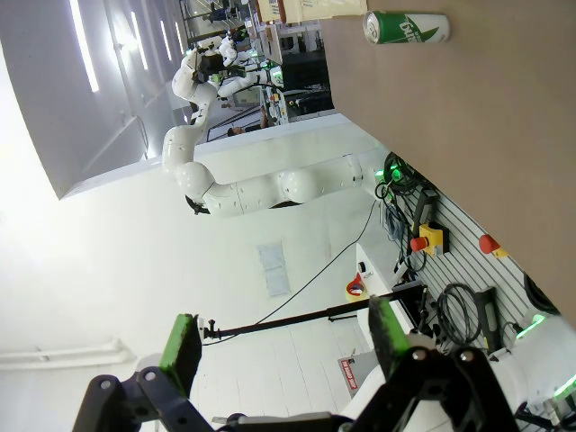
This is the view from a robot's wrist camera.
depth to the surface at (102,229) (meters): 2.17
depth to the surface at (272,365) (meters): 2.95
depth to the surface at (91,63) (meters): 2.88
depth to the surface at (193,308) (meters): 2.72
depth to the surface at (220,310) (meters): 2.78
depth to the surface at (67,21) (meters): 2.30
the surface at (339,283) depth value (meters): 2.78
